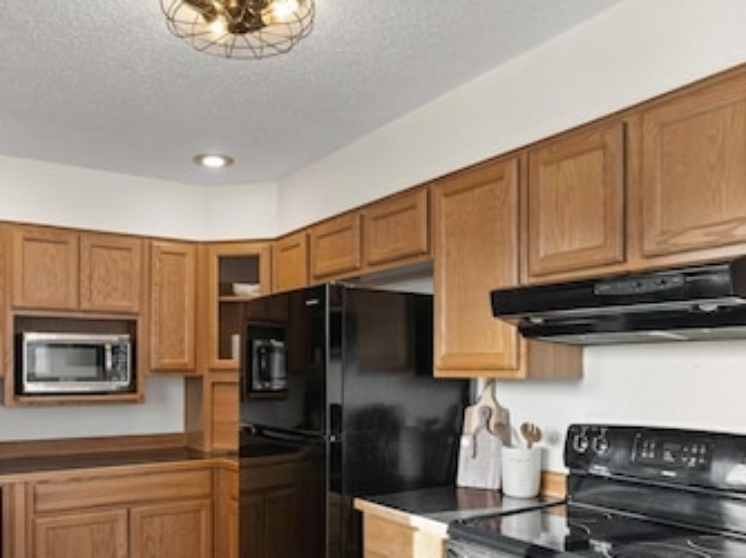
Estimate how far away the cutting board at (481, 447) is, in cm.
265.2
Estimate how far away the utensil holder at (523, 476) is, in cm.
248.0
